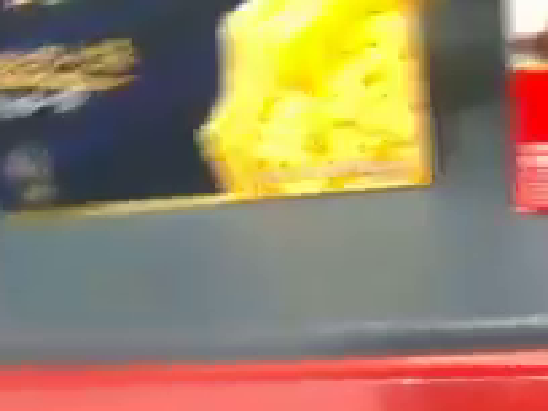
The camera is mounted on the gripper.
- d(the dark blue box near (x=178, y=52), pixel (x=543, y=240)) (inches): 5.0
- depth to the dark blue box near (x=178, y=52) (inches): 11.3
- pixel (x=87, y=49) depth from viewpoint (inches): 11.5
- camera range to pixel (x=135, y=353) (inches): 10.3
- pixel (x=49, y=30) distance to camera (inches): 11.5
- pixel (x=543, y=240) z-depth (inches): 10.5
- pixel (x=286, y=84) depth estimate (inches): 11.3
